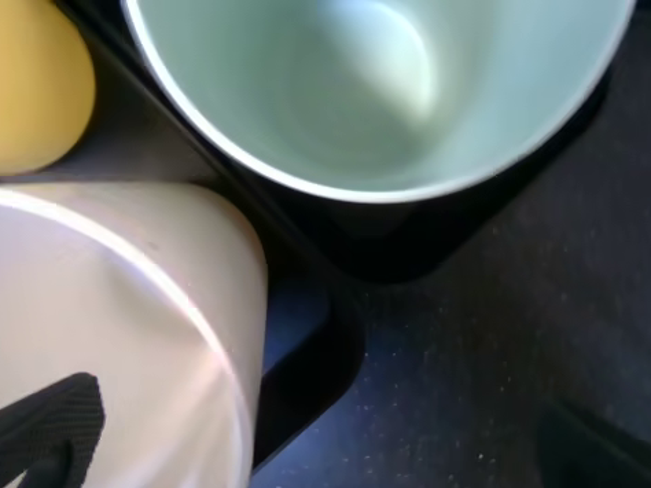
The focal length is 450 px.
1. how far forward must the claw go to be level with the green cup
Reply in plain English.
About 74 mm along the axis.
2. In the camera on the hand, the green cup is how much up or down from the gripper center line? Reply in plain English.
Go 49 mm up.
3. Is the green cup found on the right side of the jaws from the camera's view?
Yes
